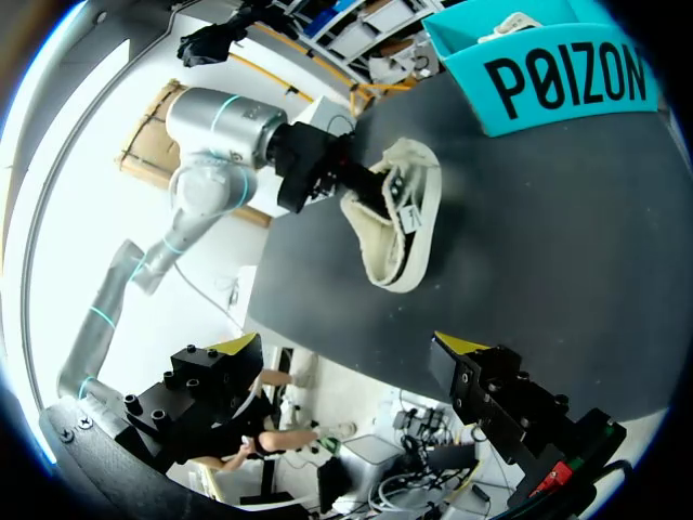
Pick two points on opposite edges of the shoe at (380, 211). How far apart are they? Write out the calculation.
Actual span: about 14.0 cm
Edge pixels: (340, 203), (434, 222)
Apparent span = sqrt((434 - 340)^2 + (222 - 203)^2) = 96 px
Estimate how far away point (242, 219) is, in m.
1.512
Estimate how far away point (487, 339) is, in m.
0.212
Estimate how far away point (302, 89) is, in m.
1.840
